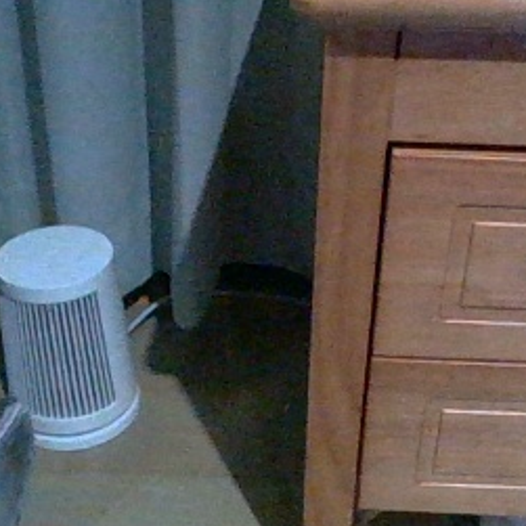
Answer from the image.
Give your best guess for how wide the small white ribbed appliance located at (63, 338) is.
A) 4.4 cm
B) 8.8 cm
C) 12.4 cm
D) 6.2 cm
C
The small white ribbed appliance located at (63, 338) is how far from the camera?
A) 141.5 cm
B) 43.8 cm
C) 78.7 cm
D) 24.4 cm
C
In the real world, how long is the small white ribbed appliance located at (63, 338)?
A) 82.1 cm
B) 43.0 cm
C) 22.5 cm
C
